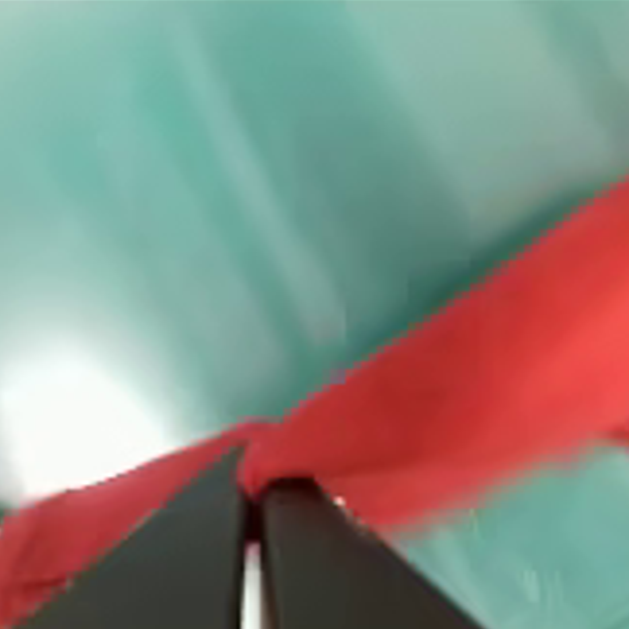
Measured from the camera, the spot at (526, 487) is 53.9 cm away.
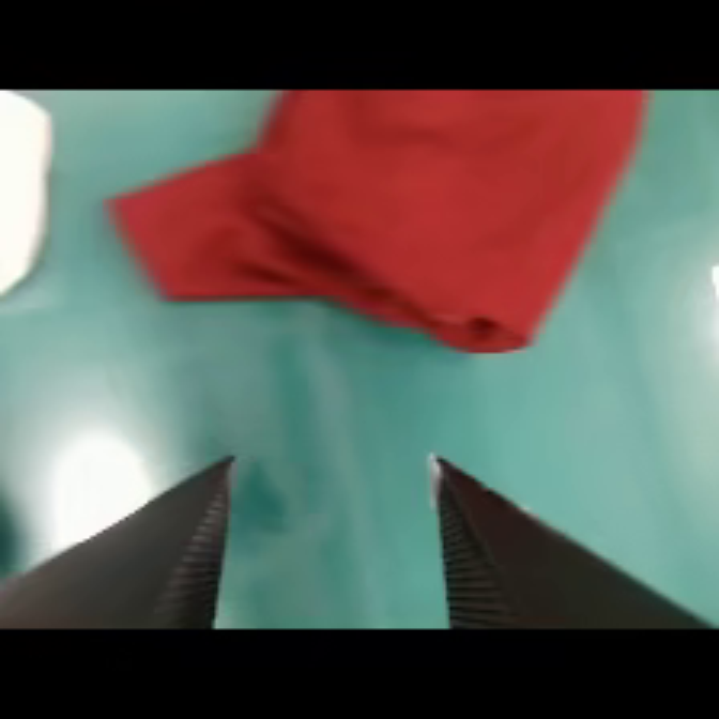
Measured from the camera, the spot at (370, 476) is 43.8 cm away.
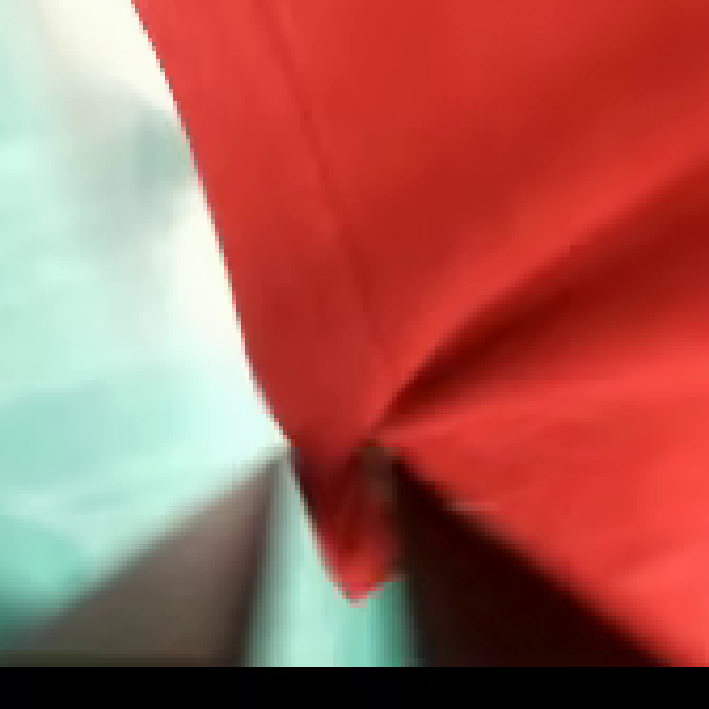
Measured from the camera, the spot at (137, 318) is 21.3 cm away.
